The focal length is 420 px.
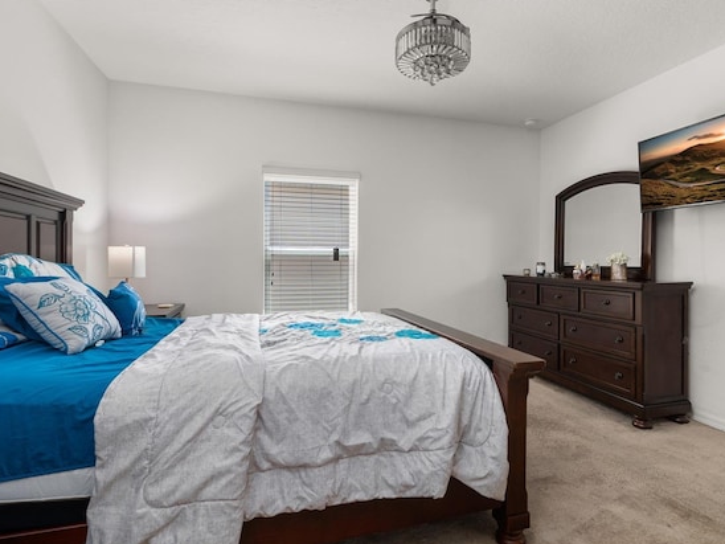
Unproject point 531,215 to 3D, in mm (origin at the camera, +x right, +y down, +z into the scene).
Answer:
(1933, -649, 4687)

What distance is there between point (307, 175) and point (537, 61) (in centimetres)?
219

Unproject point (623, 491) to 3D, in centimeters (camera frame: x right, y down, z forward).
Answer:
(130, 109, 201)

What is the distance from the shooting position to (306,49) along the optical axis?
119 inches

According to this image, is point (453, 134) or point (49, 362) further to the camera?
point (453, 134)

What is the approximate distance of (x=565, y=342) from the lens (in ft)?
11.7

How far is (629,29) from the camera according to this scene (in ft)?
8.74

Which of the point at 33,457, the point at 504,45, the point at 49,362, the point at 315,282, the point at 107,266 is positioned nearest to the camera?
the point at 33,457

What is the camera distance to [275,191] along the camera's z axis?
4075mm

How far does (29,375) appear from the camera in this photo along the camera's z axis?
135 cm

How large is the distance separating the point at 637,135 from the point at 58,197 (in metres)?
4.38

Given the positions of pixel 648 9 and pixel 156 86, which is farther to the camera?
pixel 156 86

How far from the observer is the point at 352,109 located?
4175 mm

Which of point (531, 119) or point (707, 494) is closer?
point (707, 494)

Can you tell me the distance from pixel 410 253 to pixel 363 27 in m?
2.21

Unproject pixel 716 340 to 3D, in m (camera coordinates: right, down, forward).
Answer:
(2.52, 0.49, 2.86)

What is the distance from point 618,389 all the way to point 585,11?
259 cm

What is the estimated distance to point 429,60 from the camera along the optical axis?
2061 mm

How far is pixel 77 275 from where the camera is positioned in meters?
2.49

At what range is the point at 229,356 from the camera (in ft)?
5.01

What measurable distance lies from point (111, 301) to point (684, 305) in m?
3.76

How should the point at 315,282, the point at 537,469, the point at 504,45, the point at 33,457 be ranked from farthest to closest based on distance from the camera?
the point at 315,282, the point at 504,45, the point at 537,469, the point at 33,457

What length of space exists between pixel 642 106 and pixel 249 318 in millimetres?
3603
